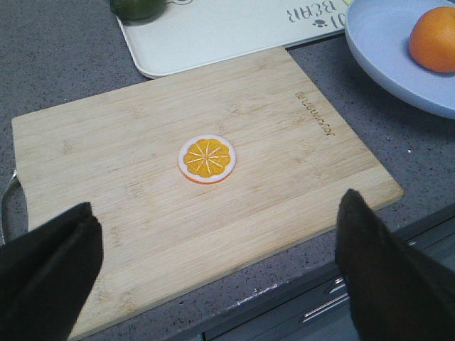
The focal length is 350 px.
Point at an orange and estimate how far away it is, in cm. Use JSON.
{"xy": [207, 155], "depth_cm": 34.2}
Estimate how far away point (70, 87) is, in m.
0.421
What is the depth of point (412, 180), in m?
0.351
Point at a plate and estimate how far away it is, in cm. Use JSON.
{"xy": [379, 25], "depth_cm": 45.7}
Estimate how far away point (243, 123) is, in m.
0.372
